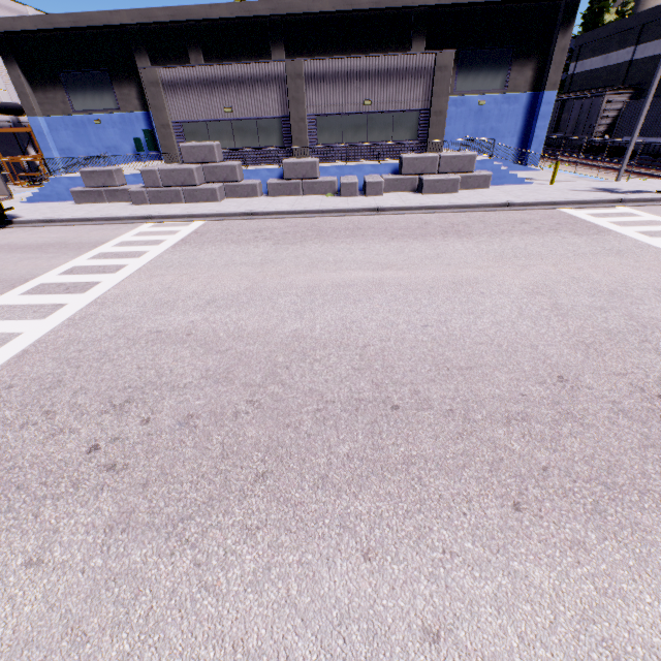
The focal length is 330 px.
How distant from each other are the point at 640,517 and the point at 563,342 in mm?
3380

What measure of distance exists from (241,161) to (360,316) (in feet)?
58.6

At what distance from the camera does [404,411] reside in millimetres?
4789

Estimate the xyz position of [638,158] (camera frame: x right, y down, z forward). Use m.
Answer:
(25.22, -14.06, 27.03)

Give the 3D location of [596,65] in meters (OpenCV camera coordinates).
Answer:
(28.11, -28.00, 34.94)

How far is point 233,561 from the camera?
3.21m

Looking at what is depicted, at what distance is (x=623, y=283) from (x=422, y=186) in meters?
11.7

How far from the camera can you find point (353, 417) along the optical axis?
4.73 metres

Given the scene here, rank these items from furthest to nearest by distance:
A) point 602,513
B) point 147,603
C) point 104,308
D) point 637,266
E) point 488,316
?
point 637,266, point 104,308, point 488,316, point 602,513, point 147,603

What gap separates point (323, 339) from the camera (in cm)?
651

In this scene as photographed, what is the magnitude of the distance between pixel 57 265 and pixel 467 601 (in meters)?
13.8

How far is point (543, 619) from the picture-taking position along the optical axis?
275 centimetres

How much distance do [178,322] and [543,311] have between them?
26.1 feet

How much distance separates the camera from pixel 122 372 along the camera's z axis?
5855 mm

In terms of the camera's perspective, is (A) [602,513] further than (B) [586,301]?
No

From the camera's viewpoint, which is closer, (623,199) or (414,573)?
(414,573)

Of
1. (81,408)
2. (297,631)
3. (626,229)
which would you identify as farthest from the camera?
(626,229)

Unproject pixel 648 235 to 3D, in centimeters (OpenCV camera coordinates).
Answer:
(1072, -319, 1116)

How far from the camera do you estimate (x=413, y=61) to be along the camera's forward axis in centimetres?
1775

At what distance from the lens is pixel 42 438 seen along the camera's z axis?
15.2 feet

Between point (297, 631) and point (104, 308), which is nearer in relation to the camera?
point (297, 631)

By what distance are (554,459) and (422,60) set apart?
21211 millimetres

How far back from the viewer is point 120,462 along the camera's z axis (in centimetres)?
424
